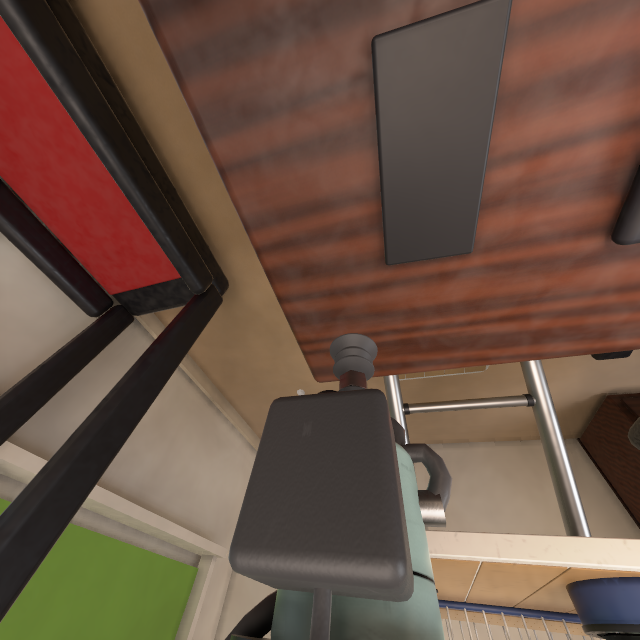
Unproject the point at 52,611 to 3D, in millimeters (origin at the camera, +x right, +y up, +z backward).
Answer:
(-918, -1000, -869)

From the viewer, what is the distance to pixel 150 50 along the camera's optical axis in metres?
0.759

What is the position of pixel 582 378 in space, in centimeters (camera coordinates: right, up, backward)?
(147.8, -32.9, -142.5)

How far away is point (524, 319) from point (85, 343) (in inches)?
53.63

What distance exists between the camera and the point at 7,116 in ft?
2.389

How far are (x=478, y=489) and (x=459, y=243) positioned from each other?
2.111 m

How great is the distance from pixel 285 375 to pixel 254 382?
248 millimetres

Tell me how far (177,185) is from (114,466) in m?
1.276

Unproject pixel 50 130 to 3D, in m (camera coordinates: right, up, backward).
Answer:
(-0.788, 0.554, -0.740)

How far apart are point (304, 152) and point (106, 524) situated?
1.634 meters

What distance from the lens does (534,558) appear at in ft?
0.938

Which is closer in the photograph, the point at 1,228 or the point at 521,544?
the point at 521,544

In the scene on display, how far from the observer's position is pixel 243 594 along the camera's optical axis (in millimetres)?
1650

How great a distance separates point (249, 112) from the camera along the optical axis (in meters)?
0.241

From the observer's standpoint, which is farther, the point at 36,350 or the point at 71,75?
the point at 36,350

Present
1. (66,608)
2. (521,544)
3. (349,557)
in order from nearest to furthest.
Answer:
1. (349,557)
2. (521,544)
3. (66,608)

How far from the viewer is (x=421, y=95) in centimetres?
21.5

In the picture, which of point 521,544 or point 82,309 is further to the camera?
point 82,309

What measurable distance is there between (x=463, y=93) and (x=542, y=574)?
0.534 meters

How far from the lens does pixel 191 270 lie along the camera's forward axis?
35.25 inches

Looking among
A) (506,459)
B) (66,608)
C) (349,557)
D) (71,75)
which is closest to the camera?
(349,557)

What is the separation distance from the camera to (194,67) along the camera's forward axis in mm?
225

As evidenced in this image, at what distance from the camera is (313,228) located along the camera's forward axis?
0.998 feet
